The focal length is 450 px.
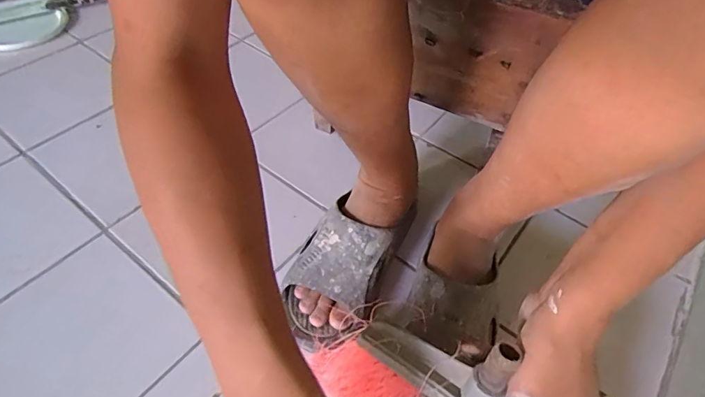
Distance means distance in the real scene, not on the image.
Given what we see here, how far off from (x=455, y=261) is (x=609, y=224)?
17.8 cm

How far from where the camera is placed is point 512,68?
491mm

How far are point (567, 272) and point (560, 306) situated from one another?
28 millimetres

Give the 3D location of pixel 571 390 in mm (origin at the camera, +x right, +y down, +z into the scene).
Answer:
(152, 133, 312)

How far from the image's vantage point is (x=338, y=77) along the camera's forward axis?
0.314 m

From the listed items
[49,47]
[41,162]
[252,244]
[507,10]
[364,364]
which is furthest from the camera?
[49,47]

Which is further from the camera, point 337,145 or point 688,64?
point 337,145

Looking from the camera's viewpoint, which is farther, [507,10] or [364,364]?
[507,10]

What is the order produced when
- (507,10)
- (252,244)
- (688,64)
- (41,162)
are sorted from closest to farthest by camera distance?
(688,64)
(252,244)
(507,10)
(41,162)

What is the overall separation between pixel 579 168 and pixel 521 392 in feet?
0.515

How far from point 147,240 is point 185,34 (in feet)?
1.306

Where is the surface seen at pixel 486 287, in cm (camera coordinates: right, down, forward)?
(14.6, 9.6, 48.7)

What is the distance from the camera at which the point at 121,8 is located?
0.863ft

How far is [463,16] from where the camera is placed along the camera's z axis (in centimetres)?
46.9

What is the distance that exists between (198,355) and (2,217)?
0.401 metres

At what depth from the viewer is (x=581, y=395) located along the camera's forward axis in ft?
1.033

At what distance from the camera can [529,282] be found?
631 millimetres

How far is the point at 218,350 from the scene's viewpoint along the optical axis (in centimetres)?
27.4

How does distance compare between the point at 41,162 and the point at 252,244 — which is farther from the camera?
the point at 41,162

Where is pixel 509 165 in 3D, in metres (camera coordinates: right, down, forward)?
(0.130, -0.027, 0.368)

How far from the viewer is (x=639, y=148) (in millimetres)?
240

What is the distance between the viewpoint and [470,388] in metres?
0.336

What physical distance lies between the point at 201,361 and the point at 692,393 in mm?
502
